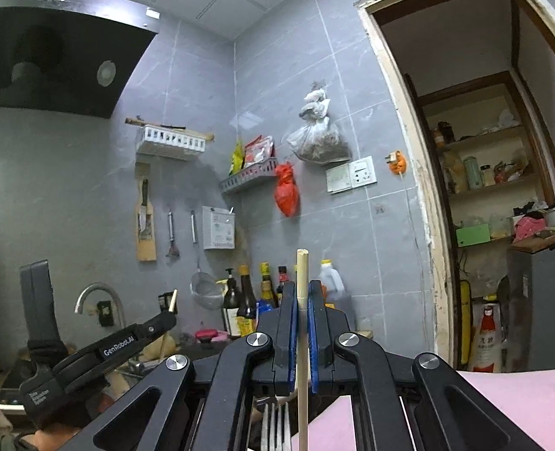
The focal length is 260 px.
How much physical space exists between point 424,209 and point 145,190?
0.904 m

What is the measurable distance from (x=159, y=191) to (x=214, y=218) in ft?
0.754

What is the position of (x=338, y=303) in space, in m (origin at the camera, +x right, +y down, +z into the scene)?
(0.174, 0.230, 0.722)

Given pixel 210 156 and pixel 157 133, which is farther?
pixel 210 156

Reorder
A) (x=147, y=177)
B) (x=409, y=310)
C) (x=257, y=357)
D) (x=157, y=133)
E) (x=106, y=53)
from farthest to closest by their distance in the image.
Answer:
(x=147, y=177)
(x=157, y=133)
(x=409, y=310)
(x=106, y=53)
(x=257, y=357)

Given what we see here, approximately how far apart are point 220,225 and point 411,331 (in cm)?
75.4

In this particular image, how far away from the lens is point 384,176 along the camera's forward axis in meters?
0.719

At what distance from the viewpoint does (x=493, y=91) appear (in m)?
1.250

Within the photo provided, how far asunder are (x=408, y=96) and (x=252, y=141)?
2.124ft

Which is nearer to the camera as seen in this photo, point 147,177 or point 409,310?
point 409,310

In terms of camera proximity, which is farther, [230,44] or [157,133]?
[230,44]

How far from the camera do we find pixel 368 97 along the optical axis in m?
0.744

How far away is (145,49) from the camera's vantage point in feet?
1.613

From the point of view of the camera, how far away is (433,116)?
167.7 centimetres

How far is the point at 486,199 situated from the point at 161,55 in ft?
7.220

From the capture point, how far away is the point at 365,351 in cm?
7.2

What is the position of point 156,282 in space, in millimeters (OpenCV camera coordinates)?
(-415, 195, 809)

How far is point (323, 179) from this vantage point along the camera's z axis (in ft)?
2.837

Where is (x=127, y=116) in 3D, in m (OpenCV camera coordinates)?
(-0.576, -0.406, 0.804)

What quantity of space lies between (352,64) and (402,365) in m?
0.973

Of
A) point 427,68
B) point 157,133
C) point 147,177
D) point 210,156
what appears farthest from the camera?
point 427,68

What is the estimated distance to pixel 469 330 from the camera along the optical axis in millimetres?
1229

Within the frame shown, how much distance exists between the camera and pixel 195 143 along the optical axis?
0.884 metres
